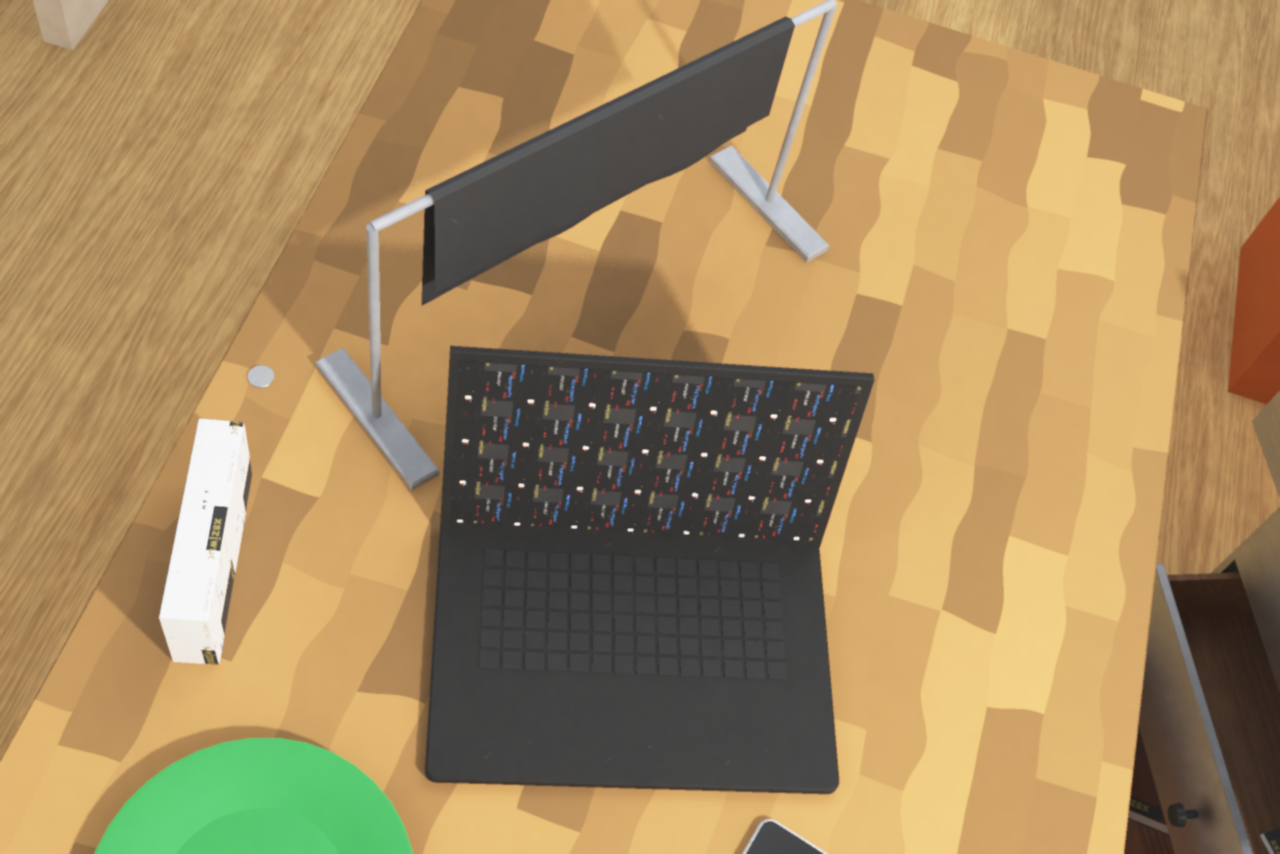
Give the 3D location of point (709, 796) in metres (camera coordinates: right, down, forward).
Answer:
(0.057, 0.305, 1.243)

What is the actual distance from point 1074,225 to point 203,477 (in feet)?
3.136

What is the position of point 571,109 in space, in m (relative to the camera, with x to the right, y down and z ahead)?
(-0.074, -0.342, 1.621)

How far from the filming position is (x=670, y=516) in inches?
52.27

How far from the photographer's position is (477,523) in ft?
4.341

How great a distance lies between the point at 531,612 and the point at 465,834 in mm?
195

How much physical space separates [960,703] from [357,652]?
523 mm

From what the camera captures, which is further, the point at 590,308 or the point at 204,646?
the point at 590,308

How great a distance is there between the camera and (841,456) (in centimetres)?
128.4

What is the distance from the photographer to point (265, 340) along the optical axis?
1.416m

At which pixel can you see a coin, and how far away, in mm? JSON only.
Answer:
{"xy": [260, 376], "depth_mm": 1392}

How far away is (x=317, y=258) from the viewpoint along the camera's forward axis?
1.473 metres

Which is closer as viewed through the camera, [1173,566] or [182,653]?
[182,653]

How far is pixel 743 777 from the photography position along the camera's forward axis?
1243 millimetres

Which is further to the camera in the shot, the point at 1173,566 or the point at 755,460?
the point at 1173,566

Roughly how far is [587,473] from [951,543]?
0.362 meters

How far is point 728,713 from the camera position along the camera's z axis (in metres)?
1.271

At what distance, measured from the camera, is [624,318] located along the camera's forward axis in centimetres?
148.6

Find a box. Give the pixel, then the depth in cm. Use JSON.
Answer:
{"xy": [207, 543], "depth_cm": 120.3}
